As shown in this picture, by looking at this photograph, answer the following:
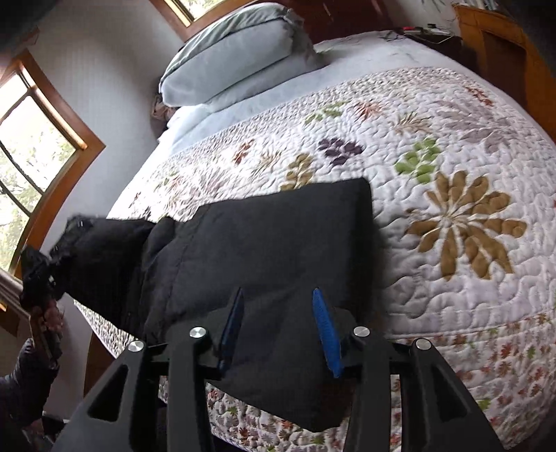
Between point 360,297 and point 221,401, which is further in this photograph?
point 221,401

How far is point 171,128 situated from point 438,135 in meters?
1.363

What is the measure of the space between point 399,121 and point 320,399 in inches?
15.02

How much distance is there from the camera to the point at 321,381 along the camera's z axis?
11.1cm

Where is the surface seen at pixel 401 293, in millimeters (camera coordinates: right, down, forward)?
(108, 51, 158)

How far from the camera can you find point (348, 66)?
538 mm

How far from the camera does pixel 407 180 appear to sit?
213mm

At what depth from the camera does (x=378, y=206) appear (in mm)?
217

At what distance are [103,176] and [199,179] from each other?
1.462 m

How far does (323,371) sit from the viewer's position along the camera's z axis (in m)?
0.115

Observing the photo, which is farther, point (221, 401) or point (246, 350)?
point (221, 401)

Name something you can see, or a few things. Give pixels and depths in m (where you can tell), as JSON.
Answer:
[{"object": "dark sleeve", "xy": [24, 378]}, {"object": "black pants", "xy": [264, 250], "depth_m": 0.188}, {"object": "white quilt", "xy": [469, 296]}, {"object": "pale blue pillow", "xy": [236, 59], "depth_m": 0.647}, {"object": "bed", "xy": [451, 145]}]

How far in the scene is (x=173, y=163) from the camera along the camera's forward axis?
76.8 cm

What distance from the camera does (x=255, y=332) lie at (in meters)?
0.151

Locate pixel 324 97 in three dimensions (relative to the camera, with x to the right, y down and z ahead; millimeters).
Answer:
(122, -360, 463)

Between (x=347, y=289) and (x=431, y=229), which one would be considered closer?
(x=347, y=289)

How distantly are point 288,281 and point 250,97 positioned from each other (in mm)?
930

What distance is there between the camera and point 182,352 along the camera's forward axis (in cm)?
6.2
